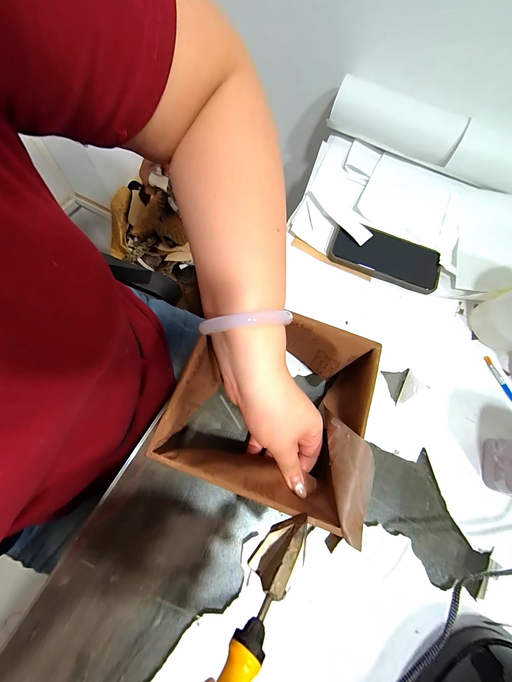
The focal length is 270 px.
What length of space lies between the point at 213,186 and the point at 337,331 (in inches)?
7.02

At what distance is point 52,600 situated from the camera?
0.848 feet

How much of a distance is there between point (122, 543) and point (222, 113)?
1.312ft

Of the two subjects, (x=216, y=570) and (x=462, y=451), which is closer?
(x=216, y=570)

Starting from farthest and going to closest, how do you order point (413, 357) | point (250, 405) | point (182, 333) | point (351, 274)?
point (182, 333) → point (351, 274) → point (413, 357) → point (250, 405)

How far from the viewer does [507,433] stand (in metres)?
0.329

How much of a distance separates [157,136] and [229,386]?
0.684 ft

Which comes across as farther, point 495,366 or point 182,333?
point 182,333

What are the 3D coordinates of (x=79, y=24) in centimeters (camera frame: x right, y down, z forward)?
(-9.1, -16.3, 13.7)

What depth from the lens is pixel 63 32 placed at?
0.134m

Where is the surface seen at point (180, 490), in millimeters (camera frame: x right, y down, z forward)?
(-84, 167, 296)

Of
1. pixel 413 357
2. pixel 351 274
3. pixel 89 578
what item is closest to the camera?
pixel 89 578

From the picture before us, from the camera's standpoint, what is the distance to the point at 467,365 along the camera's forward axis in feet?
1.183

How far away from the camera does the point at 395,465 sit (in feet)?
1.035

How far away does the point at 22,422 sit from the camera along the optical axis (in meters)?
0.163

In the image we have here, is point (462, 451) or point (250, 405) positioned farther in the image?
point (462, 451)

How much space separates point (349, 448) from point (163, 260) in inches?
29.05

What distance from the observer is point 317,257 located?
40.7cm

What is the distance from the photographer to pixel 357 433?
0.246 m

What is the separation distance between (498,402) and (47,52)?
0.520 meters

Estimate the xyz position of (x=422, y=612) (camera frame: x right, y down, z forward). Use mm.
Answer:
(169, 276, 269)

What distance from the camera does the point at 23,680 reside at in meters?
0.229

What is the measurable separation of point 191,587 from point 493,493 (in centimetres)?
35.3
